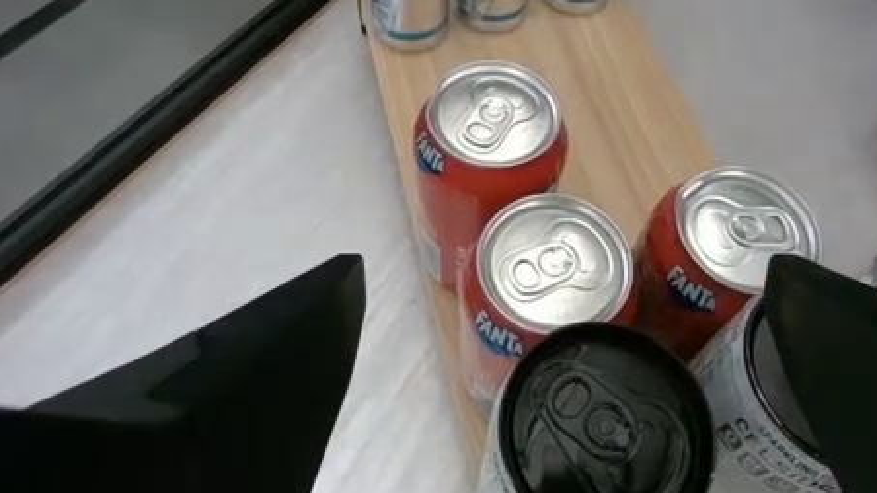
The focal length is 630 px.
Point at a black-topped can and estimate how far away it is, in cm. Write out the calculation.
Position in the image: (605, 417)
Edge pixels: (494, 418), (710, 418)
Size in pixels = 710 - 494 = 216 px
Actual size ~ 5.4 cm
Distance from the camera = focal length * actual size / size in pixels = 630 * 5.4 / 216 = 15.8 cm
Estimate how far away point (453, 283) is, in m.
0.320
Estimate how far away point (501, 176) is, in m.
0.238
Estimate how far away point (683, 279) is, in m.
0.224
